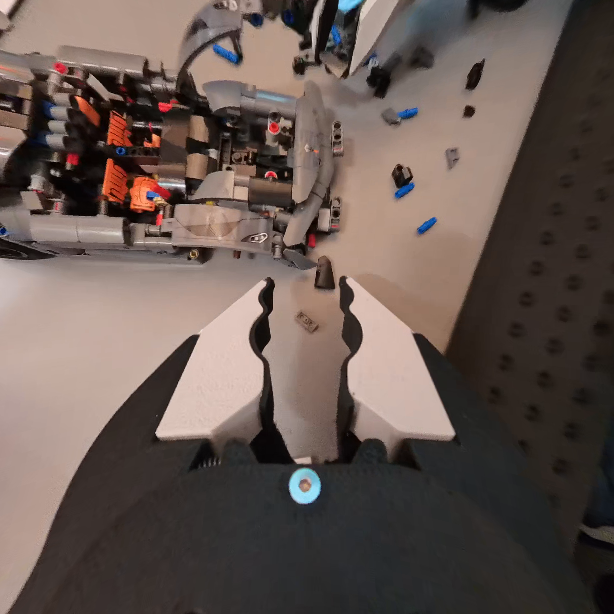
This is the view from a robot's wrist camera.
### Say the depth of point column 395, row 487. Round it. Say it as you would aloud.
five centimetres

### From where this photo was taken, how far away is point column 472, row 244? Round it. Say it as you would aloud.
nineteen centimetres

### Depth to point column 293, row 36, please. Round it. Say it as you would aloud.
twenty-one centimetres

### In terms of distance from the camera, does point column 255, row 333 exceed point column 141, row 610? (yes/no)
yes

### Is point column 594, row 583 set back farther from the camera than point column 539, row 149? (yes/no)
no

